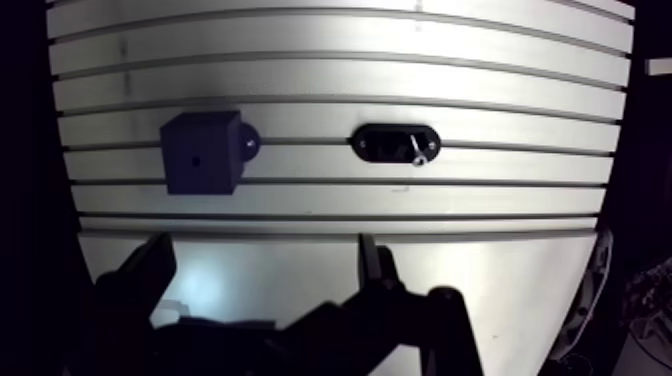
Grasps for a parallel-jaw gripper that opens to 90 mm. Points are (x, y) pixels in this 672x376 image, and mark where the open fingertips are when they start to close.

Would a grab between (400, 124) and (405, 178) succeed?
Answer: Yes

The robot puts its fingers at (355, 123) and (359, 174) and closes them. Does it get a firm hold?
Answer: No

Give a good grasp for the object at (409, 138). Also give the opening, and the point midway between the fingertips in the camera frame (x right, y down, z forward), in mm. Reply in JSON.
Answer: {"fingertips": [[423, 121], [425, 174]], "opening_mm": 63, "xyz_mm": [105, -56, 425]}

